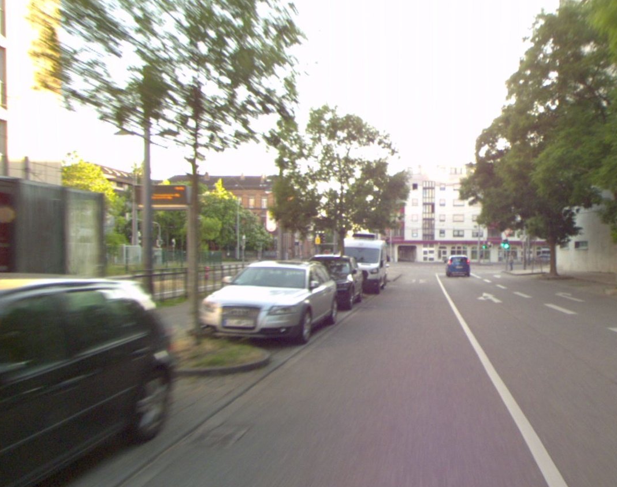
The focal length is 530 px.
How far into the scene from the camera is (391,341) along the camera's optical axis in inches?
406

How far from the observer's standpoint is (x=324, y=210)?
18.3 metres

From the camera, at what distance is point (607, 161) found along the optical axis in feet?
46.9

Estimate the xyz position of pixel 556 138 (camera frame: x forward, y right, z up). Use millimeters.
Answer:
(16808, 8581, 3622)

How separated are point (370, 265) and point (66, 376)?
1908 cm

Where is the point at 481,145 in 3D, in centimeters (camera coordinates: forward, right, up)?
(3009, 1050, 587)

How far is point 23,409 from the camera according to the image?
346cm

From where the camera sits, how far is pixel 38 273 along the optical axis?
37.2 feet

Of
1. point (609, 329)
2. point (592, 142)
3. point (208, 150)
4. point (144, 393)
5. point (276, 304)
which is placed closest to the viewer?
point (144, 393)

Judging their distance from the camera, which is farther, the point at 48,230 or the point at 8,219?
the point at 48,230

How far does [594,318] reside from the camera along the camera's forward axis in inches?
481

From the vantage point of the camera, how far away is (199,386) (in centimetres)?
703

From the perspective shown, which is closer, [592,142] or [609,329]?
[609,329]

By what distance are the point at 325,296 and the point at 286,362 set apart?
9.02 feet

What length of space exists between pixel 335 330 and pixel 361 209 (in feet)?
28.0

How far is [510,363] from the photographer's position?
761cm

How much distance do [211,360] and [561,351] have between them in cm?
561

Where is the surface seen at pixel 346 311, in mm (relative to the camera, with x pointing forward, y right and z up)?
(15685, 1302, -2045)

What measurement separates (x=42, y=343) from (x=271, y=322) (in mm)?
5383

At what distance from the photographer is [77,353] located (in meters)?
4.15

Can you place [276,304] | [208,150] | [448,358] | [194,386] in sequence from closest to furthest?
[194,386]
[208,150]
[448,358]
[276,304]

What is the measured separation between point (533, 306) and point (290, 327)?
10.1 m

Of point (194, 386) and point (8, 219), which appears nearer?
point (194, 386)
